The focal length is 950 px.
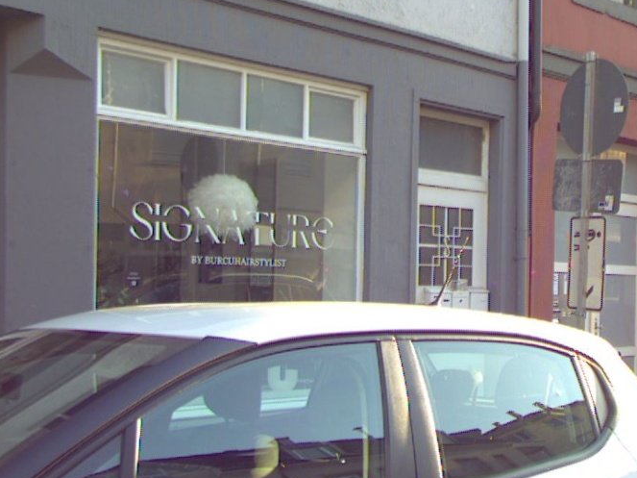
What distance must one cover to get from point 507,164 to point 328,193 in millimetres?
1804

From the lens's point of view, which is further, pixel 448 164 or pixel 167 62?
pixel 448 164

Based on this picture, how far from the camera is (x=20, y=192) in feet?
20.4

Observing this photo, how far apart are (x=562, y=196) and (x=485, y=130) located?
9.32 ft

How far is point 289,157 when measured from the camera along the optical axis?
30.6 ft

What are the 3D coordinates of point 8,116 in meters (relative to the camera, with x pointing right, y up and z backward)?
(-1.93, 0.72, -6.23)

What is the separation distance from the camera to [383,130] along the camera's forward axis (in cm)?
797

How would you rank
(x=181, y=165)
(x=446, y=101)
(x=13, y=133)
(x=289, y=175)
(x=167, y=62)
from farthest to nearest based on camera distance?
(x=181, y=165) > (x=289, y=175) > (x=446, y=101) > (x=167, y=62) > (x=13, y=133)

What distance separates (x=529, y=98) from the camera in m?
8.97

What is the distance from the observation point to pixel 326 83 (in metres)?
7.72

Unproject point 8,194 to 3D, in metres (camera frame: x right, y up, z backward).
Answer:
(-1.92, 0.26, -6.18)

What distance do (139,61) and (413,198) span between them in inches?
100

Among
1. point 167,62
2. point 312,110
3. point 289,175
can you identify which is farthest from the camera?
point 289,175

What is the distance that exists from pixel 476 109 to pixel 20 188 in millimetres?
4215

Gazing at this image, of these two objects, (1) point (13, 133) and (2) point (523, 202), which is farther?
(2) point (523, 202)

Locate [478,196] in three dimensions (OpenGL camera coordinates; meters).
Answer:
(1.52, 0.39, -8.93)

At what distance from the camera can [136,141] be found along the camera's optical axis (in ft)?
36.4

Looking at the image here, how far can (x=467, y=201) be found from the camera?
29.0 ft

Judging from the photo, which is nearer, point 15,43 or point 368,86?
point 15,43

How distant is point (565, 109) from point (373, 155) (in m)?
2.09

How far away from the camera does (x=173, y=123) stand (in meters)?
6.85

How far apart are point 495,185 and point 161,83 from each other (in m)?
3.48

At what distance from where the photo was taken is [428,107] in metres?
8.55
